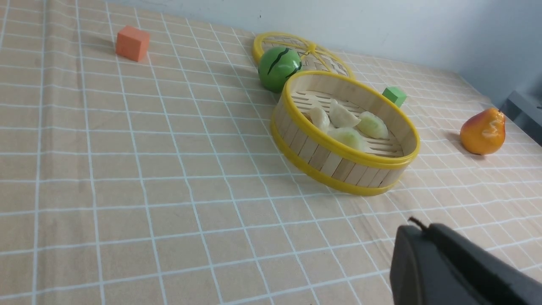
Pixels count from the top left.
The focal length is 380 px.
Question: How far from the camera would you say the surface at x=415, y=59 is? Give it in cm.
Answer: The depth at the surface at x=415, y=59 is 106.4 centimeters.

Question: The surface at x=323, y=58 vs the surface at x=39, y=109: is the first one nearer the camera? True or false?
Answer: false

Question: is the camera less than 20 centimeters away from the surface at x=107, y=277
True or false?
Answer: false

Question: What's the depth to the surface at x=285, y=291? Give it in cm.
Answer: The surface at x=285, y=291 lies at roughly 38.3 centimeters from the camera.

Question: How much distance separates the camera from the surface at x=72, y=217? Give it in cm.
Answer: The surface at x=72, y=217 sits 35.4 centimeters from the camera.

Question: Checking: how far is the surface at x=258, y=260 from my camera right now? Give it in cm.
Answer: The surface at x=258, y=260 has a depth from the camera of 39.7 centimeters.

